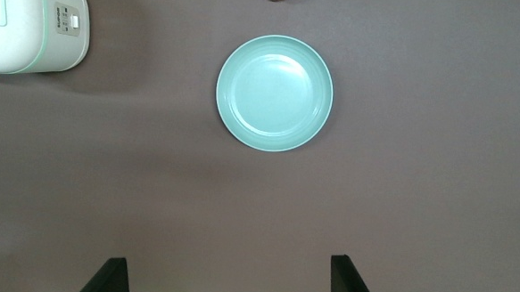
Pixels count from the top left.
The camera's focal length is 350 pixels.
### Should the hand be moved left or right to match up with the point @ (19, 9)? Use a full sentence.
Relative to the end effector, the point @ (19, 9) falls on the left.

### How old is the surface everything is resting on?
I can't tell its age from a photo.

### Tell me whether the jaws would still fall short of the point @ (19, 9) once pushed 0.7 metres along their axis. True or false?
False.

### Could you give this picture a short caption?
A mint plate on a plain surface

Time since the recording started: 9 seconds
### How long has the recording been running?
9 seconds

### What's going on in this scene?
A round, pale teal plate sits empty on a plain brownish-grey surface. Part of a white object with mint trim and a small control panel shows in the top left corner, and two dark gripper tips poke in along the bottom edge.

